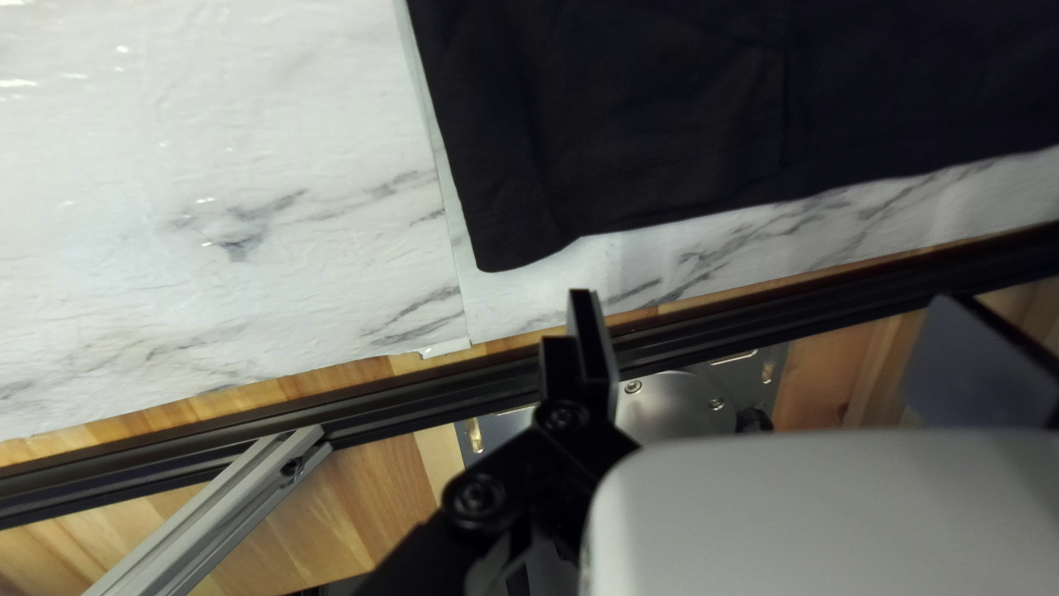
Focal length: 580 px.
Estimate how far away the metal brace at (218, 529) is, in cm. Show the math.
True size ≈ 2.6 cm
Opposite edges: (191, 498), (234, 547)
Size in pixels = √((234 - 191)² + (547 - 498)²) = 65 px
Distance from the camera = focal length · true size / size in pixels = 580 · 2.6 / 65 = 23.2 cm
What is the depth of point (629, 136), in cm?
21.4
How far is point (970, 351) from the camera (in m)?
0.129
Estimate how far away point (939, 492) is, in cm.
7.0
